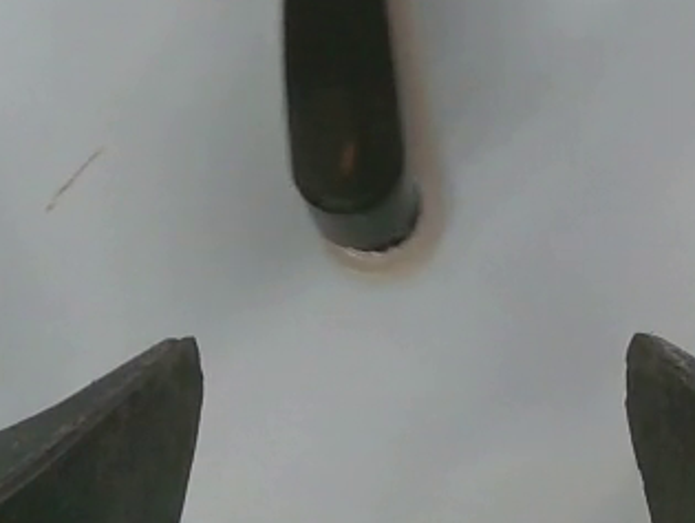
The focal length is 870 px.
From this vantage point, how far off is the beige bar near [340, 5], in cm?

From the look of it, the beige bar near [340, 5] is 21.6cm from the camera.

Please report the distance between the lens and the spot at [301, 221]. Use cm.

From the viewpoint of this photo, the spot at [301, 221] is 25.9cm away.

Camera distance of the spot at [380, 385], in cm?

The estimated depth of the spot at [380, 385] from the camera is 24.8cm.

How far is the spot at [173, 237] from where the picture was taken, in cm?

The spot at [173, 237] has a depth from the camera of 26.5cm.

need distance the beige bar near [340, 5] to the spot at [173, 237]
Use cm.

The Euclidean distance from the beige bar near [340, 5] to the spot at [173, 237] measures 9.1cm.

how far away is the spot at [462, 378] from the spot at [482, 318]
Use cm.

The Euclidean distance from the spot at [482, 318] to the spot at [462, 378] measures 1.8cm.

Measure the spot at [301, 221] to the spot at [621, 131], straight line. Use cm.

From the spot at [301, 221] to the spot at [621, 131] it is 9.8cm.

